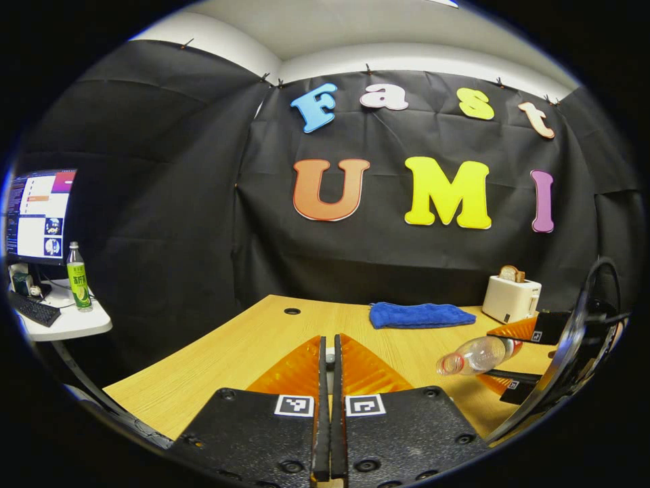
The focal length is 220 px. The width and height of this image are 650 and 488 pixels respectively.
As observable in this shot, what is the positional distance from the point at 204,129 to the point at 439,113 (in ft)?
3.438

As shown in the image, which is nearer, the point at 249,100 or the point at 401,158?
the point at 401,158

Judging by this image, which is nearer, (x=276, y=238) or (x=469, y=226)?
(x=469, y=226)

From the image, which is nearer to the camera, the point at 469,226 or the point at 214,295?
the point at 469,226

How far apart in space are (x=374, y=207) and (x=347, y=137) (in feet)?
1.330

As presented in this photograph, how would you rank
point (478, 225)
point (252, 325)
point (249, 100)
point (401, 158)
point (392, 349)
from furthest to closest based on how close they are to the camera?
point (249, 100) → point (401, 158) → point (478, 225) → point (252, 325) → point (392, 349)

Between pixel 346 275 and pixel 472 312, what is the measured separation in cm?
51.9

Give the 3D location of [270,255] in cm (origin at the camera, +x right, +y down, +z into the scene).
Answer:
(-23.1, 5.6, 89.6)

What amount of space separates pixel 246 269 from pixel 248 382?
693mm

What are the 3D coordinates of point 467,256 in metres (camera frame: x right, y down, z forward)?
(0.522, 0.049, 0.670)

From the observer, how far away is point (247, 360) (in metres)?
0.341

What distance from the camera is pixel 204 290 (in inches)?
30.73

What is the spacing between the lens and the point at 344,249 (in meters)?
0.795

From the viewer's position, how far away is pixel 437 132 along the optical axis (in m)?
0.720

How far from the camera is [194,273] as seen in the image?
0.747m

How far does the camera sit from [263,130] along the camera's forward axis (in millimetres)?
933

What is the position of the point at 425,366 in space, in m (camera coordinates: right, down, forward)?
(0.205, 0.284, 0.342)

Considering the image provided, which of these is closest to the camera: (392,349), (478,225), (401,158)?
(392,349)

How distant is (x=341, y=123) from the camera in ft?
2.873

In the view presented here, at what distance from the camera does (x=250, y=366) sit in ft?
1.070

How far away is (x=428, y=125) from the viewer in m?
0.732

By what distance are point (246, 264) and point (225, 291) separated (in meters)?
0.170

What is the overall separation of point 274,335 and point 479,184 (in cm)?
91.3
